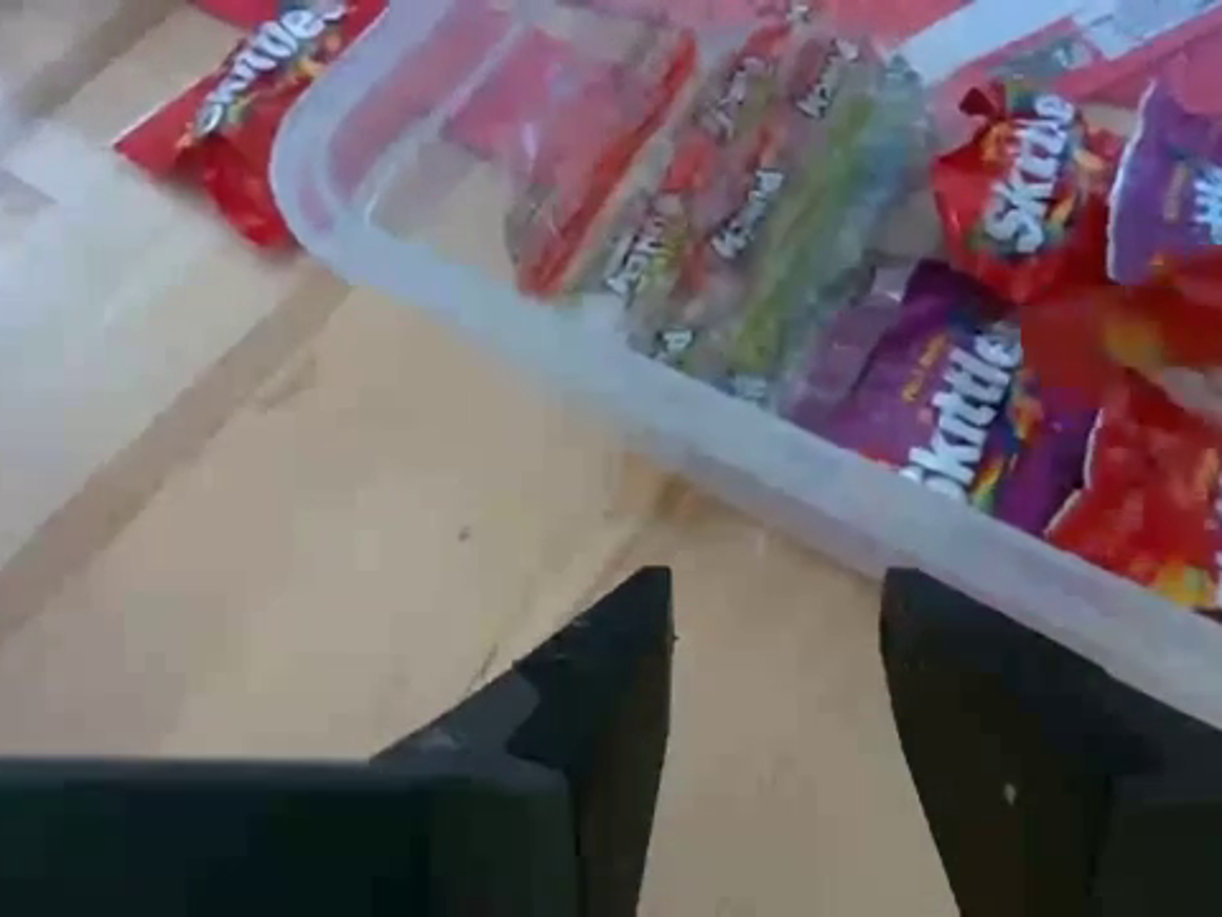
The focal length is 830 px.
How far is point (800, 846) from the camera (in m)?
0.156
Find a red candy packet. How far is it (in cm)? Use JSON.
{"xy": [1057, 189], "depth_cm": 17.1}
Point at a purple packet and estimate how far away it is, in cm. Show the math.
Pixel: (943, 416)
Edge pixels: (876, 342), (1067, 493)
Span in pixels = √((1067 − 876)² + (493 − 342)²) = 243 px
Real span ≈ 5.0 cm
Distance from the camera = focal length × real span / span in pixels = 830 × 5.0 / 243 = 17.1 cm
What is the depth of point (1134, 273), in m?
0.161
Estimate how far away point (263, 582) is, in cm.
17.7
